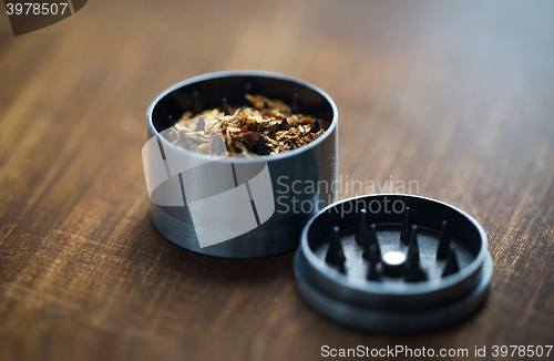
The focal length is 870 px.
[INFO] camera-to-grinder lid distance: 22 cm
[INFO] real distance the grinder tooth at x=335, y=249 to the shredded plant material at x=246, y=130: 4 cm
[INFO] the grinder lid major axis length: 5 cm
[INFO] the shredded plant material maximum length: 4 cm
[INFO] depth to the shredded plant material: 24 cm
